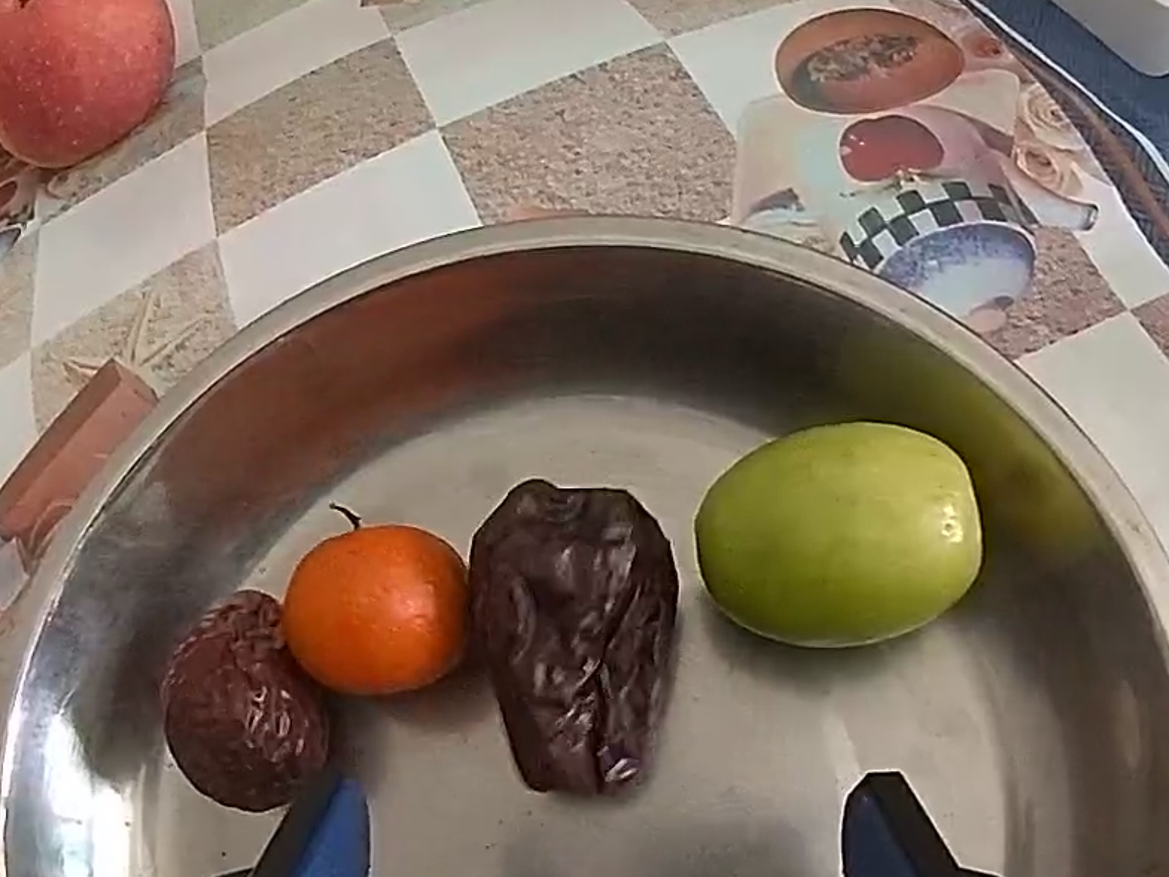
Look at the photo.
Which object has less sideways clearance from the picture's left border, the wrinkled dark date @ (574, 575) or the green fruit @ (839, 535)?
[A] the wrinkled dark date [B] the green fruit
A
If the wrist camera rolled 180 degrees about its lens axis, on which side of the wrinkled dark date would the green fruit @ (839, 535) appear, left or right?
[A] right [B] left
B
